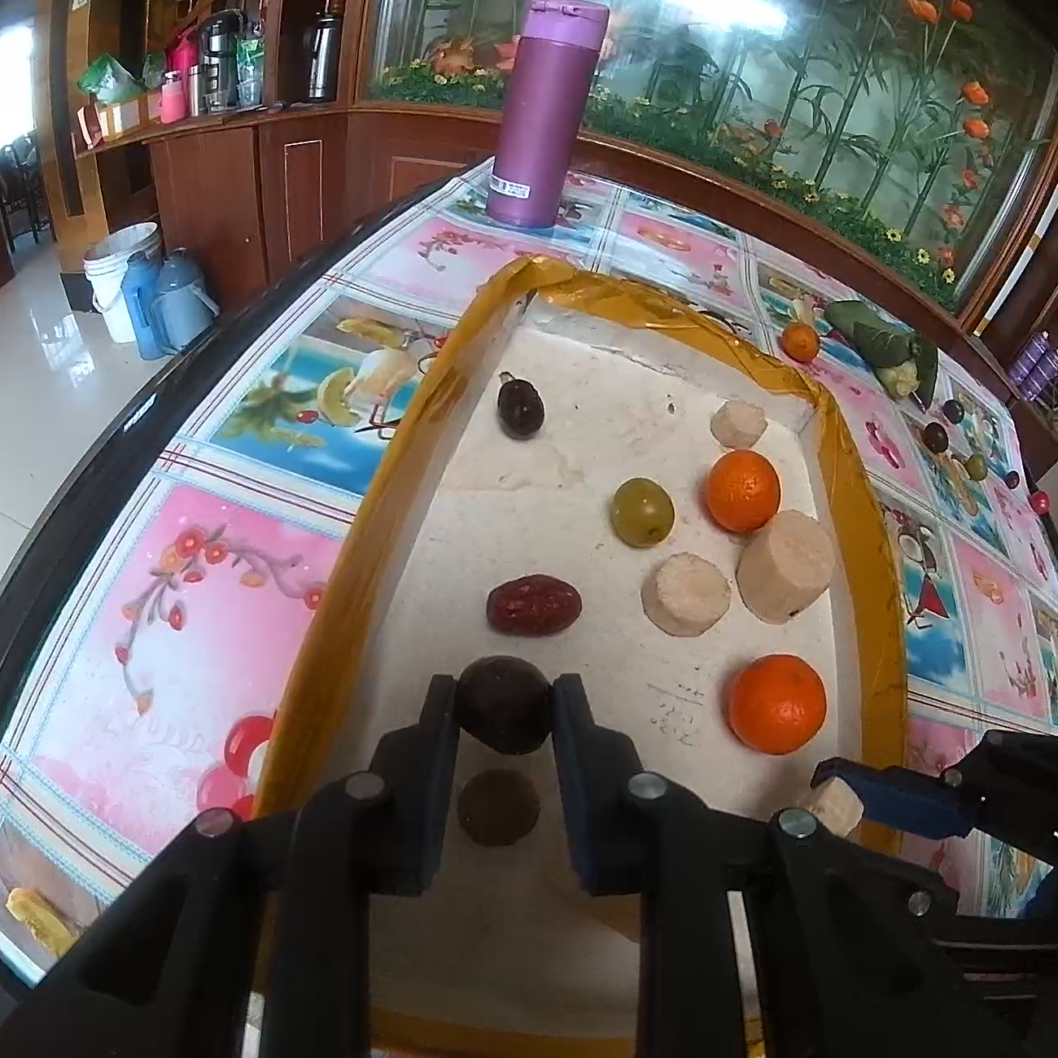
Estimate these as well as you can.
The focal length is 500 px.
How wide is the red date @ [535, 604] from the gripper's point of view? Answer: approximately 2 cm
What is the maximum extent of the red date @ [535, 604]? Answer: approximately 3 cm
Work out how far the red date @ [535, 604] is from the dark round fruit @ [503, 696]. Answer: approximately 5 cm
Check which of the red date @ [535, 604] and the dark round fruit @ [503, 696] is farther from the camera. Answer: the red date
